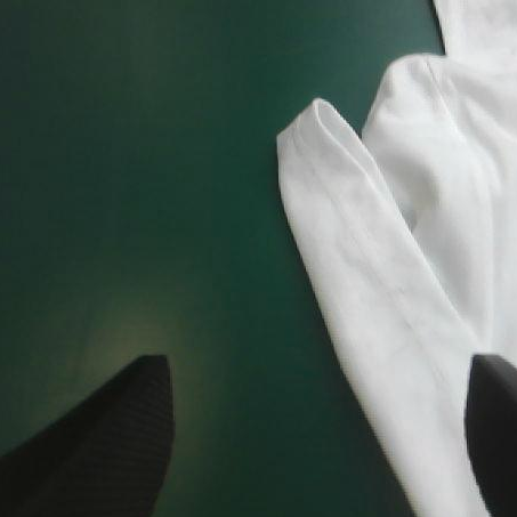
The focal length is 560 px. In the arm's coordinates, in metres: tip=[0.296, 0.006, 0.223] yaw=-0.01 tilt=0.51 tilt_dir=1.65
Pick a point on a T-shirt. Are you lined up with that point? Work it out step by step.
T-shirt: pixel (357, 285)
Where the gripper would land: (337, 357)
Gap right in the image ≈ 0.010 m
Gap up in the image ≈ 0.032 m
Image right, in the arm's axes = (cos(yaw), sin(yaw)) = (cos(-0.01), sin(-0.01)) = (1.000, -0.010)
Image up, in the arm's axes = (-sin(yaw), cos(yaw)) = (0.010, 1.000)
Move = gap right * image right + gap up * image up = 0.010 * (1.000, -0.010) + 0.032 * (0.010, 1.000) = (0.010, 0.032) m
Target = tip + move = (0.296, 0.006) + (0.010, 0.032) = (0.306, 0.038) m
Distance to move = sqrt(0.010^2 + 0.032^2) = 0.034 m
Lined up (within 0.02 m)? 0.034 >= 0.02, so no
